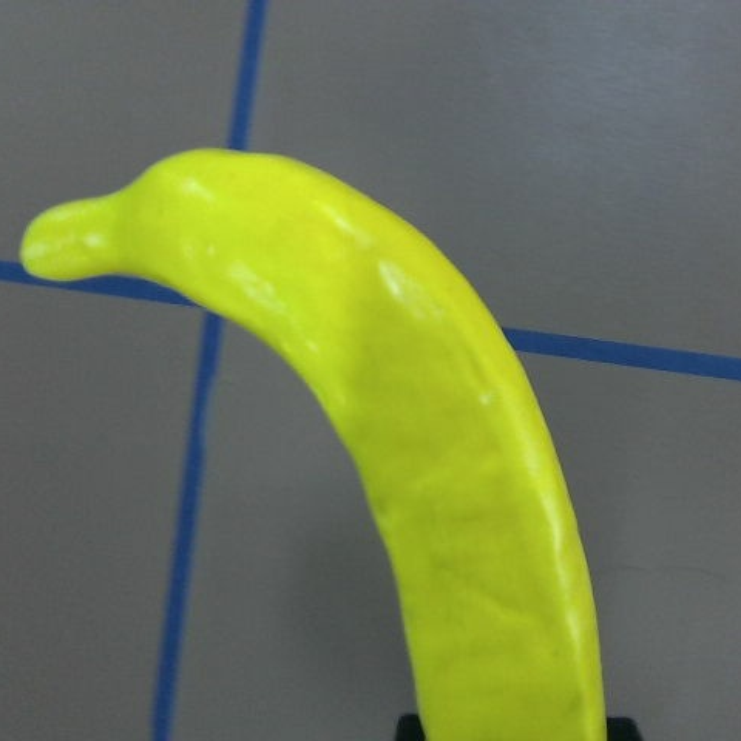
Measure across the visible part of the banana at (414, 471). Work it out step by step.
True size ≈ 13.1 cm
Edges: (153, 166), (601, 689)
Apparent size = √((601 − 153)² + (689 − 166)²) = 689 px
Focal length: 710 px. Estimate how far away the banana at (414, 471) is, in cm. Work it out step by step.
Distance from the camera = focal length × true size / apparent size = 710 × 13.1 / 689 = 13.5 cm
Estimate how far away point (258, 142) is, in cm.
35.4
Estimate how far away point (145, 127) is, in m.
0.362
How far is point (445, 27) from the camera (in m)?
0.346
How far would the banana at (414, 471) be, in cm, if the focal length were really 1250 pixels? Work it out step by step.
Distance from the camera = focal length × true size / apparent size = 1250 × 13.1 / 689 = 23.8 cm
